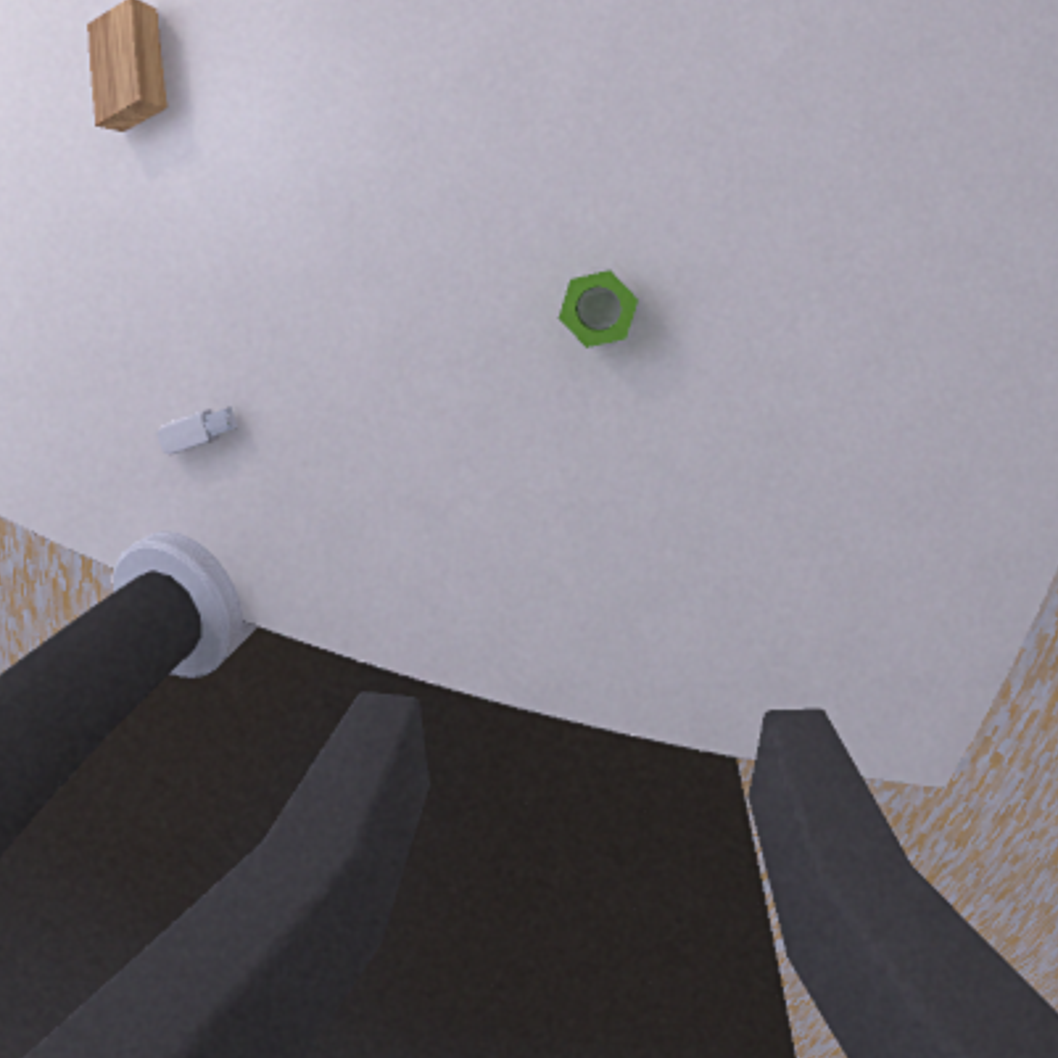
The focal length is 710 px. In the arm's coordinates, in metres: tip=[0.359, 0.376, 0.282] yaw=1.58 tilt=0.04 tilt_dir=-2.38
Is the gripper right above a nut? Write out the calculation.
Nut: at (573, 320)
Spot straight below the gripper: (619, 400)
Gap right in the image ≈ -0.022 m
Gap up in the image ≈ 0.038 m
Image right, in the arm's axes = (cos(yaw), sin(yaw)) = (cos(1.58), sin(1.58)) = (-0.009, 1.000)
Image up, in the arm's axes = (-sin(yaw), cos(yaw)) = (-1.000, -0.009)
Move = gap right × image right + gap up × image up = -0.022 × (-0.009, 1.000) + 0.038 × (-1.000, -0.009) = (-0.038, -0.022) m
Goal = tip + move = (0.359, 0.376) + (-0.038, -0.022) = (0.321, 0.354) m
Length of the move = √((-0.038)² + (-0.022)²) = 0.044 m
Lined up (within 0.02 m)? 0.044 ≥ 0.02, so no
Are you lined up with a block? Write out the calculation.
Block: at (125, 64)
Spot straight below the gripper: (619, 400)
Gap right in the image ≈ -0.270 m
Gap up in the image ≈ 0.183 m
Image right, in the arm's axes = (cos(yaw), sin(yaw)) = (cos(1.58), sin(1.58)) = (-0.009, 1.000)
Image up, in the arm's axes = (-sin(yaw), cos(yaw)) = (-1.000, -0.009)
Move = gap right × image right + gap up × image up = -0.270 × (-0.009, 1.000) + 0.183 × (-1.000, -0.009) = (-0.181, -0.272) m
Goal = tip + move = (0.359, 0.376) + (-0.181, -0.272) = (0.178, 0.104) m
Length of the move = √((-0.181)² + (-0.272)²) = 0.327 m
Lined up (within 0.02 m)? 0.327 ≥ 0.02, so no
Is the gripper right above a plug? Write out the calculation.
Plug: at (196, 431)
Spot straight below the gripper: (619, 400)
Gap right in the image ≈ -0.226 m
Gap up in the image ≈ -0.020 m
Image right, in the arm's axes = (cos(yaw), sin(yaw)) = (cos(1.58), sin(1.58)) = (-0.009, 1.000)
Image up, in the arm's axes = (-sin(yaw), cos(yaw)) = (-1.000, -0.009)
Move = gap right × image right + gap up × image up = -0.226 × (-0.009, 1.000) + (-0.020) × (-1.000, -0.009) = (0.022, -0.226) m
Goal = tip + move = (0.359, 0.376) + (0.022, -0.226) = (0.381, 0.150) m
Length of the move = √(0.022² + (-0.226)²) = 0.227 m
Lined up (within 0.02 m)? 0.227 ≥ 0.02, so no
